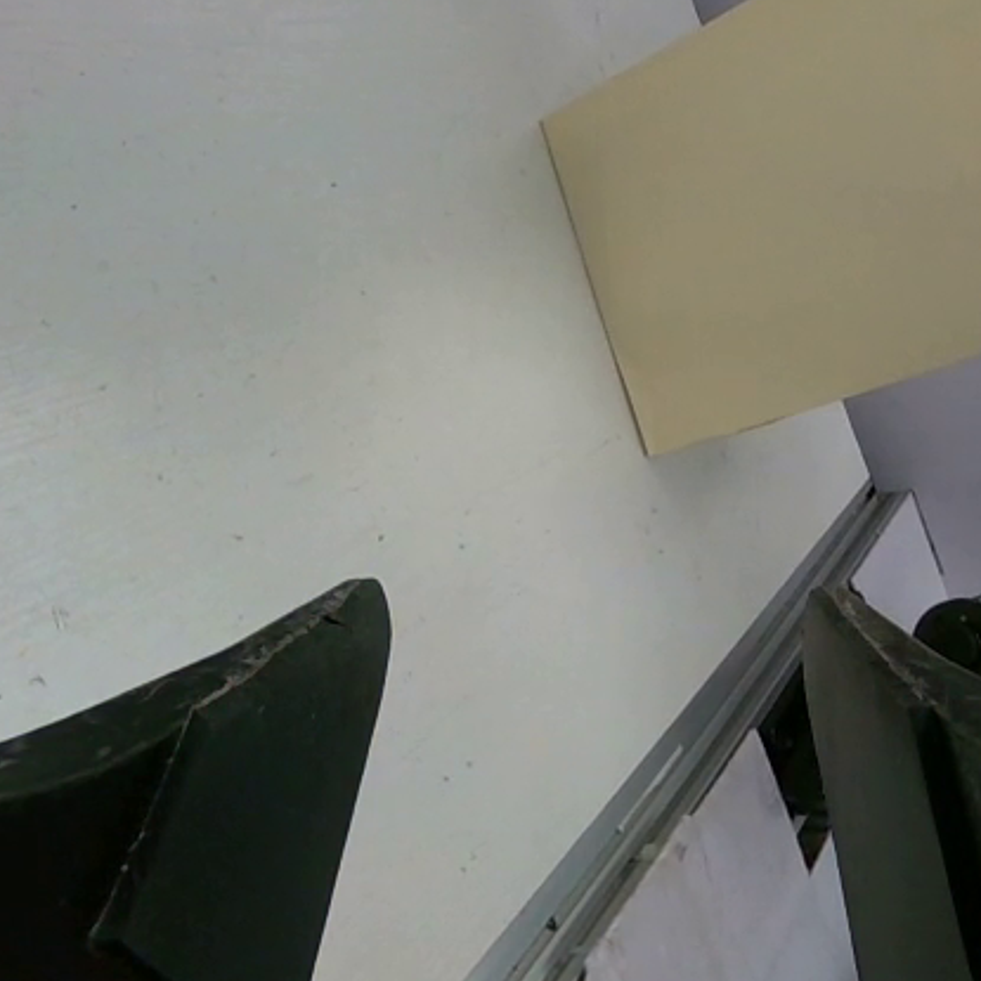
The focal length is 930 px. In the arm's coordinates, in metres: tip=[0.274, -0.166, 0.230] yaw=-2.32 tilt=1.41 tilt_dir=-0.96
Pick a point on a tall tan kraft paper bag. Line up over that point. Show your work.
Tall tan kraft paper bag: pixel (835, 197)
Going straight down, the gripper lands at: (36, 741)
Offset right in the picture ≈ 0.229 m
Offset up in the picture ≈ 0.275 m
Picture right, in the arm's axes = (cos(yaw), sin(yaw)) = (cos(-2.32), sin(-2.32)) = (-0.681, -0.732)
Picture up, in the arm's axes = (-sin(yaw), cos(yaw)) = (0.732, -0.681)
Move = offset right × picture right + offset up × picture up = 0.229 × (-0.681, -0.732) + 0.275 × (0.732, -0.681) = (0.045, -0.355) m
Goal = tip + move = (0.274, -0.166) + (0.045, -0.355) = (0.319, -0.521) m
Length of the move = √(0.045² + (-0.355)²) = 0.358 m
Lined up before moving (within 0.02 m)? 0.358 ≥ 0.02, so no
